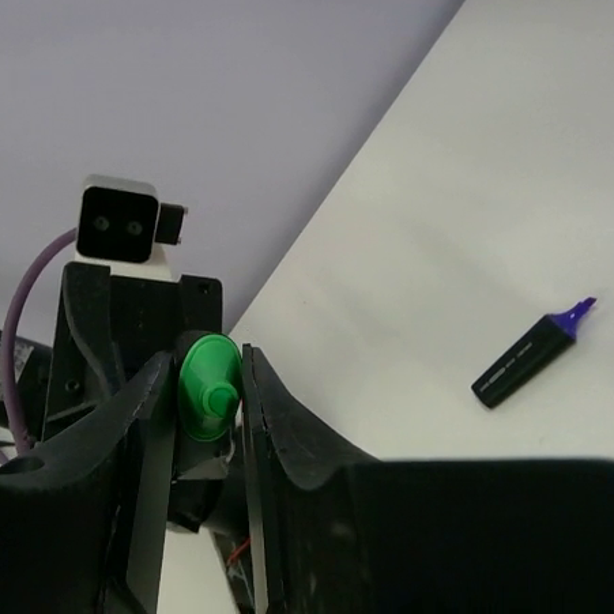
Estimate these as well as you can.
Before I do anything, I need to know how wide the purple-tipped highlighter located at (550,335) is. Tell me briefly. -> Looks like 0.023 metres.
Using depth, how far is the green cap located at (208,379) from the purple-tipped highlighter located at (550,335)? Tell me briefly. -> Best guess: 0.320 metres.
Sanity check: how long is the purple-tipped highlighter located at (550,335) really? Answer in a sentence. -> I'd say 0.099 metres.
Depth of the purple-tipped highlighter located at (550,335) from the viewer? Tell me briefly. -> Looks like 0.353 metres.
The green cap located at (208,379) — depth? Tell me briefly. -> 0.118 metres or so.
